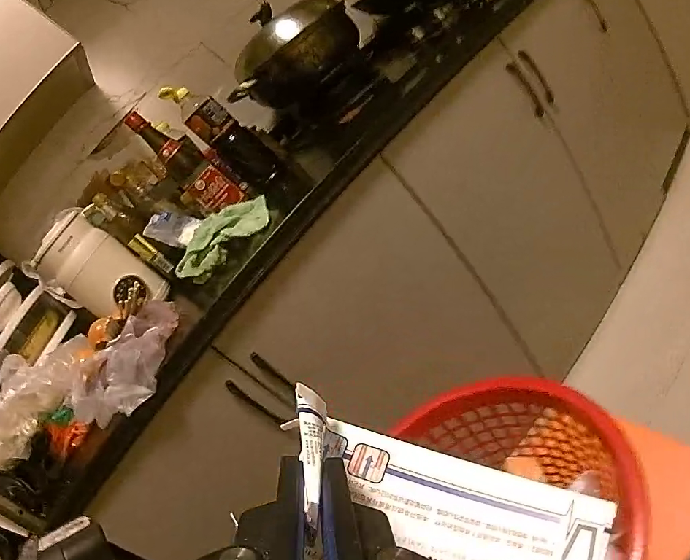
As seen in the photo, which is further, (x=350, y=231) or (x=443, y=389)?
(x=443, y=389)

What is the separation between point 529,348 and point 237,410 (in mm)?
633

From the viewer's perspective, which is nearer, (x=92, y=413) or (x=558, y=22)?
(x=92, y=413)

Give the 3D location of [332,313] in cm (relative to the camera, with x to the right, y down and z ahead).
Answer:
(-1.9, 5.2, 69.6)

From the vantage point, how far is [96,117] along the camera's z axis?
3.094 ft

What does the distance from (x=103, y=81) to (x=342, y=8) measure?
0.603 metres

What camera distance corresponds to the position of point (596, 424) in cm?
19.5

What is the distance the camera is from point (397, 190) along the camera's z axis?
0.712 metres

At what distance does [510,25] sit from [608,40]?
1.331ft

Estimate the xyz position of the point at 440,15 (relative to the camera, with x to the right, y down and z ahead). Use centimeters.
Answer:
(22.0, -59.4, 85.6)

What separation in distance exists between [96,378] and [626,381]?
1090 mm

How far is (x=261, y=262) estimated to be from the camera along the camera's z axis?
63.2cm

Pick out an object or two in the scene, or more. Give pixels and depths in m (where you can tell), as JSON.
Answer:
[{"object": "orange mat", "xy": [676, 491], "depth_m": 0.226}, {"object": "red basket", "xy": [530, 424], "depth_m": 0.263}, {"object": "flat white printed carton", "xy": [471, 519]}]

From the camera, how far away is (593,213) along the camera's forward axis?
0.953m

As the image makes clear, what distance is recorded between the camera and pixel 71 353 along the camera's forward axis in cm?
67.2

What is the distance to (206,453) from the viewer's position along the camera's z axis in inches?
25.25

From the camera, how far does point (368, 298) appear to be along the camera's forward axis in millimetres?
720

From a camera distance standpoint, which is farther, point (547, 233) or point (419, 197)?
point (547, 233)
